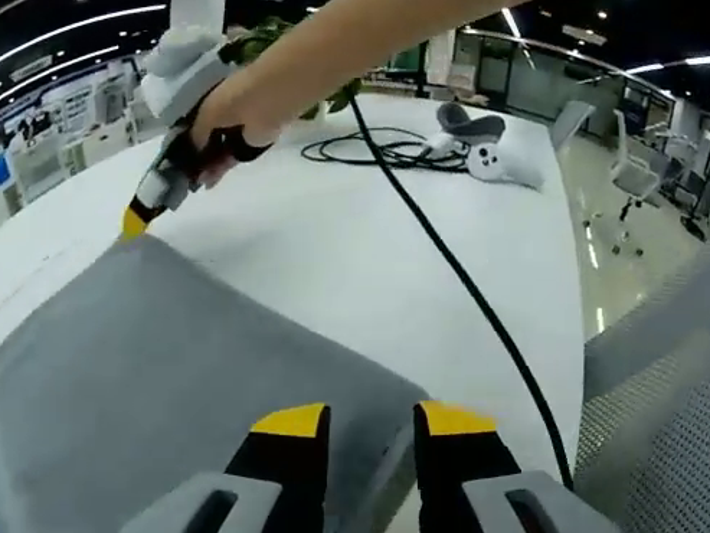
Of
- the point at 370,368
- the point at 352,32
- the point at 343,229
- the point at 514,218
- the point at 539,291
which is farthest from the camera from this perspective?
the point at 514,218

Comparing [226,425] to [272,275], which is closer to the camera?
[226,425]

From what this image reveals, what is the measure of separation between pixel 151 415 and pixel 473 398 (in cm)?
19.8

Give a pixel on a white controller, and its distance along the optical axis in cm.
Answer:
(503, 164), 42.3 cm

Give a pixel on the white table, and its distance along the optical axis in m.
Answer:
(366, 234), 0.307 m

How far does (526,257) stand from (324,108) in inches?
20.86

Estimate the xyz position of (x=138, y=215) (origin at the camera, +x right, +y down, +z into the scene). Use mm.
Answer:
(-198, -46, 224)

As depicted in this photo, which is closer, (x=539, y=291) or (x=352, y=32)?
(x=352, y=32)

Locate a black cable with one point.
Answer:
(431, 234)

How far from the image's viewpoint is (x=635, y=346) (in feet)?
0.465

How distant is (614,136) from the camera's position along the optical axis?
4.228 m

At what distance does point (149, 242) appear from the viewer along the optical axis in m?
0.292

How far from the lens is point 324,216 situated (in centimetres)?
33.5

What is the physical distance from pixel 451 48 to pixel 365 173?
6988 mm

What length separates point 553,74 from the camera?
4.371 m

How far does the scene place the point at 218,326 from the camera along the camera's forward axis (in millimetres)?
203

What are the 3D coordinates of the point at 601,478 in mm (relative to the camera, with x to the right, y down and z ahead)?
(145, 132, 104)

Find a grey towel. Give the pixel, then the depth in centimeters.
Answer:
(150, 378), 16.1 centimeters

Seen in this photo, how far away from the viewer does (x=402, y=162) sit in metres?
0.471

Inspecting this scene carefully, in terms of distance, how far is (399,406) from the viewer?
6.20 inches

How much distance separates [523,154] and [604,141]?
655.6 centimetres
